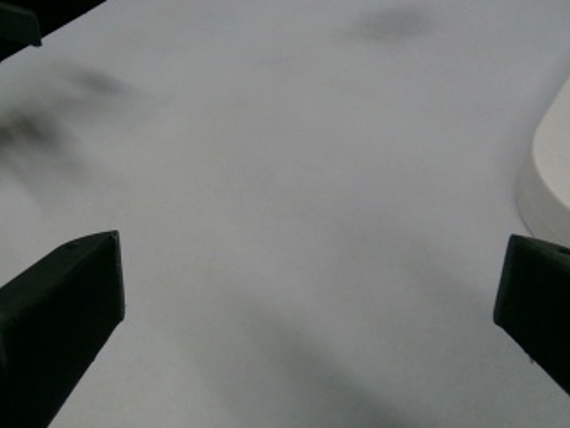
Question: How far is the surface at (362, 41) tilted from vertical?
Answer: 90 deg

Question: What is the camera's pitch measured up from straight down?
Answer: 41 deg

